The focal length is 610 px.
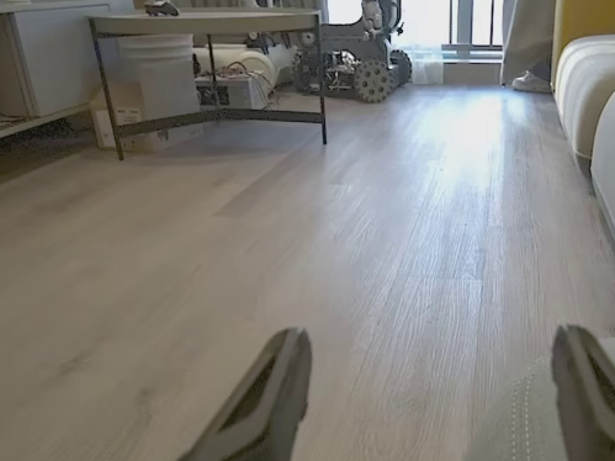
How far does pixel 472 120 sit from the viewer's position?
8.433 ft

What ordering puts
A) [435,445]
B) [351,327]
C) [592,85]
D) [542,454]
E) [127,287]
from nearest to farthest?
[542,454], [435,445], [351,327], [127,287], [592,85]

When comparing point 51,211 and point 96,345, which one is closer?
point 96,345

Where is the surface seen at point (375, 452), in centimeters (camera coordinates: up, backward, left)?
(-28.5, -77.4, -8.6)

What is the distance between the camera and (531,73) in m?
3.157

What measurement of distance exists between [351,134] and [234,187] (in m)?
0.747

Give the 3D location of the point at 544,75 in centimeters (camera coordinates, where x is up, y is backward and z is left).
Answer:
(82.5, -312.5, -125.1)

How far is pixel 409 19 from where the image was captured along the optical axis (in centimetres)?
364.6

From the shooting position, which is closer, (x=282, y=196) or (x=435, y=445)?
(x=435, y=445)

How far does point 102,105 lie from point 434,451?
6.416ft

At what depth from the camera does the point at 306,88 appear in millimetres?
3492

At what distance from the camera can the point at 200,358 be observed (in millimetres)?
1036

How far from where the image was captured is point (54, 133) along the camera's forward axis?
267.0cm

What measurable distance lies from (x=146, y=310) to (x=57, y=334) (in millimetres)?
149

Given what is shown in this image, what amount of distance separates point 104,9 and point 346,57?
51.42 inches

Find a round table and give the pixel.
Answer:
[206,26]

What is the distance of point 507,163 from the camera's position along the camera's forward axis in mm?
1947

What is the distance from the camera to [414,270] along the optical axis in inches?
49.81
